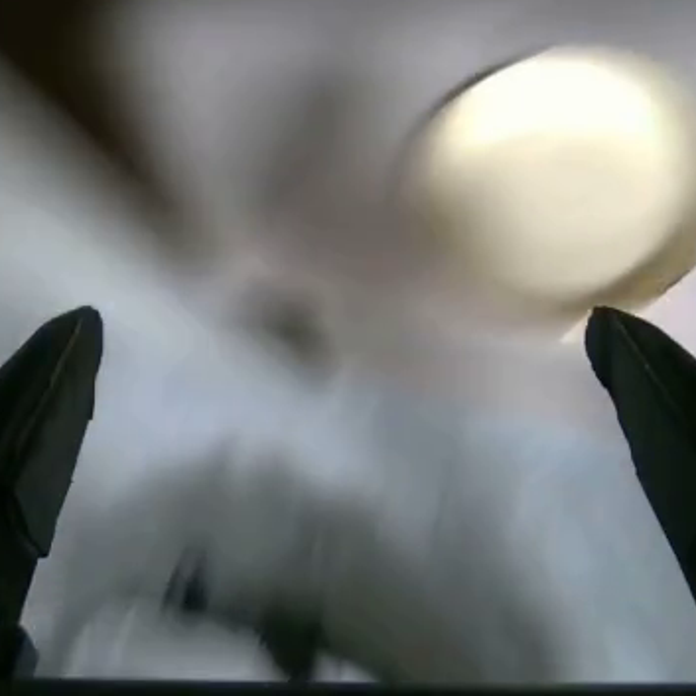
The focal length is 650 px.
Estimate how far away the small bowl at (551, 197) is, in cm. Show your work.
Physical span ≈ 15.4 cm
Edge pixels: (458, 268), (692, 91)
Apparent span = √((692 − 458)² + (268 − 91)²) = 293 px
Depth = focal length × physical span ÷ apparent span = 650 × 15.4 ÷ 293 = 34.2 cm
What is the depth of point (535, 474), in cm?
67.5
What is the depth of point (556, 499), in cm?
66.3
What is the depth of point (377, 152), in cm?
38.2
